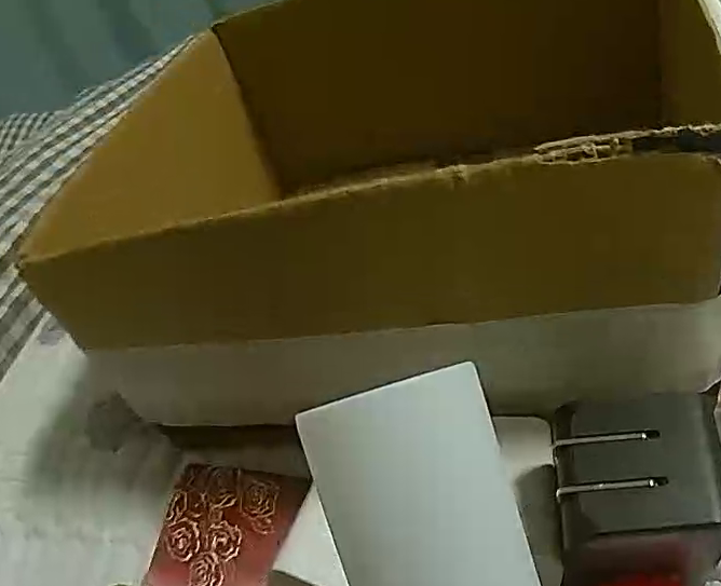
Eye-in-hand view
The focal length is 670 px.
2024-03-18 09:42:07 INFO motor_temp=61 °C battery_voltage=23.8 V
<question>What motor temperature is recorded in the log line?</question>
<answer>61 °C</answer>
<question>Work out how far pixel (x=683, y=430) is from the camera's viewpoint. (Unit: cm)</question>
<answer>~14.3 cm</answer>
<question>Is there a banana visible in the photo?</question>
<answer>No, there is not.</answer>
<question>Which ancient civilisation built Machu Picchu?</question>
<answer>The Inca civilisation.</answer>
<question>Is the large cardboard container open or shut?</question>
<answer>It is open.</answer>
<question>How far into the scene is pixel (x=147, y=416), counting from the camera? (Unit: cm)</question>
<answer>~25.1 cm</answer>
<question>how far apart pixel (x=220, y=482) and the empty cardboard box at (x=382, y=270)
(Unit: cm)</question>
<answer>~11.6 cm</answer>
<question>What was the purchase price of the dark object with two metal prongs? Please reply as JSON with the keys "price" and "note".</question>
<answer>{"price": null, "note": "The price cannot be determined from the photo."}</answer>
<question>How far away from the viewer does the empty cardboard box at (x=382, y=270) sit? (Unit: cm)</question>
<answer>~17.1 cm</answer>
